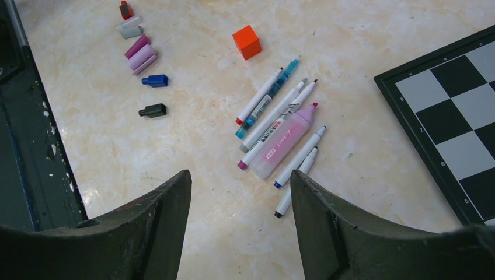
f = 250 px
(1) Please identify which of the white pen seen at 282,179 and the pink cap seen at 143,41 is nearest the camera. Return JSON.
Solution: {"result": "white pen"}
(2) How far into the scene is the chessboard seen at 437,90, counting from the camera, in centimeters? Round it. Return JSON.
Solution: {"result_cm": 25}
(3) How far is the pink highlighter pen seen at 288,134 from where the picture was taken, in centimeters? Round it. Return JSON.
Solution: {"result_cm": 27}
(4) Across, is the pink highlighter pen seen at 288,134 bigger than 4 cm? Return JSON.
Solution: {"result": false}
